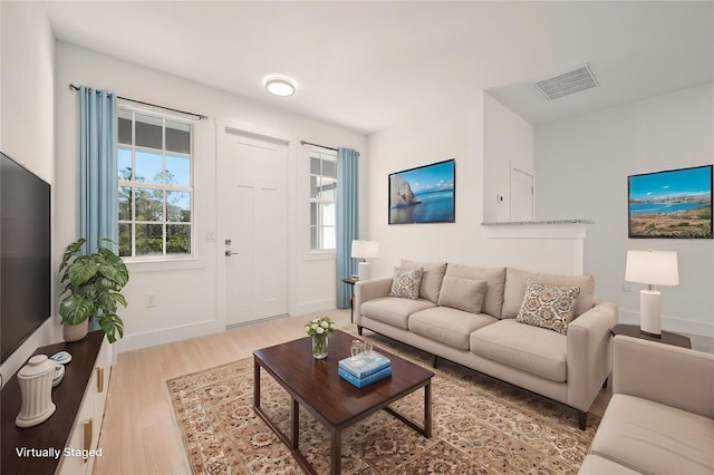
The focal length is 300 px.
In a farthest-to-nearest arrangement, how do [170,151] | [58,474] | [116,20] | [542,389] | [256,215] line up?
1. [256,215]
2. [170,151]
3. [116,20]
4. [542,389]
5. [58,474]

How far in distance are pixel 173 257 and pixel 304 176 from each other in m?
1.92

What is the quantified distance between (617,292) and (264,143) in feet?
16.2

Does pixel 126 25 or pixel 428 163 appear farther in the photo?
pixel 428 163

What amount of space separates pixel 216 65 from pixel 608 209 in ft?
16.4

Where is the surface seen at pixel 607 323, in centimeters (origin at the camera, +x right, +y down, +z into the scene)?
(173, 60, 211)

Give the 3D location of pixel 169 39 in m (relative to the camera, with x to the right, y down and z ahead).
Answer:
(-1.65, -1.74, 2.68)

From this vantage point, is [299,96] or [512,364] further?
[299,96]

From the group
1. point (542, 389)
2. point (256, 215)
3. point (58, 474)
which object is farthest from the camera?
point (256, 215)

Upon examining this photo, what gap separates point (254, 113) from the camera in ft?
12.6

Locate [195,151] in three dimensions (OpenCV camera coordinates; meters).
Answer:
(-1.80, -0.97, 3.41)

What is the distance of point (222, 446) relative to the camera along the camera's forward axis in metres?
1.71

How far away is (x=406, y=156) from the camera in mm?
4449

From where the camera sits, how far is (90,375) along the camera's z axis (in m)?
1.64

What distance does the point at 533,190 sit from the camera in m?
4.59

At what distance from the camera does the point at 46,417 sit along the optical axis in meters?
1.23

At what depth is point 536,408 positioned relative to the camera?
208 cm

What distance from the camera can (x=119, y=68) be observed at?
2967mm

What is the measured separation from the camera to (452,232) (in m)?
3.88

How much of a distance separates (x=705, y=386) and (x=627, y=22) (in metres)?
2.65

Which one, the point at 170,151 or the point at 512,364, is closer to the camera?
the point at 512,364

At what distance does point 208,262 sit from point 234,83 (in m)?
2.04

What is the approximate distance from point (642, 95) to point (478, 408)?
4128 mm
